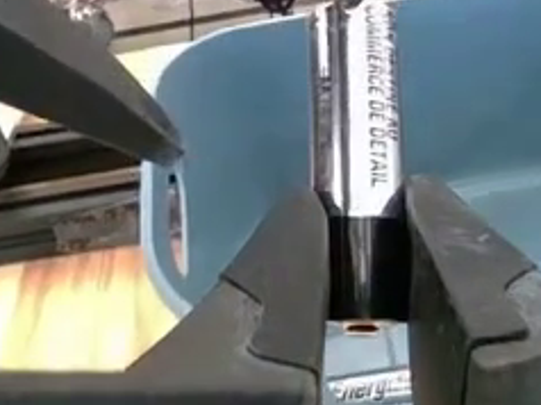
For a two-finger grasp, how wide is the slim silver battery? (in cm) 1.3 cm
